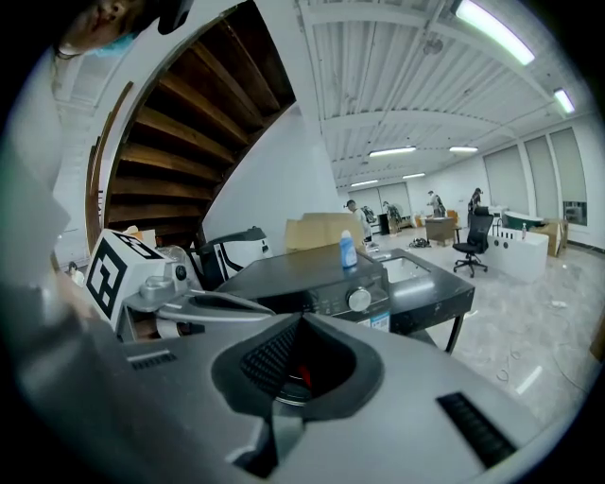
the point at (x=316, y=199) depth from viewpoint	1.51 meters
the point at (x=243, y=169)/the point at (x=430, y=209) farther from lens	the point at (x=430, y=209)
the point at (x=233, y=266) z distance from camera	1.20 meters
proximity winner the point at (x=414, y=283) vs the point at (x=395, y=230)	the point at (x=414, y=283)
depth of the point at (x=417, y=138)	2.42 meters
